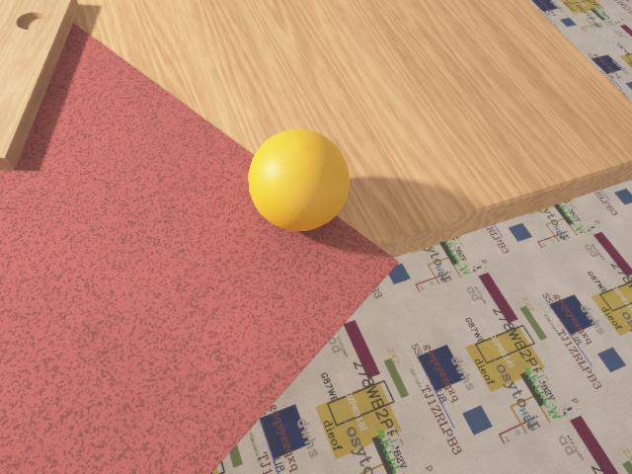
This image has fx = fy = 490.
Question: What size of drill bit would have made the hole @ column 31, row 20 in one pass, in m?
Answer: 0.021

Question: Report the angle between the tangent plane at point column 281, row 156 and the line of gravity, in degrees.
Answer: 66

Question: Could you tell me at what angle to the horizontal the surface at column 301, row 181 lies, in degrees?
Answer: 38

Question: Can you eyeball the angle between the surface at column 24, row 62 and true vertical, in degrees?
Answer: 90

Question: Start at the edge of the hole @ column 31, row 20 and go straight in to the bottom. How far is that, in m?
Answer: 0.005

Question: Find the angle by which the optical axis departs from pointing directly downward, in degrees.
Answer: 33

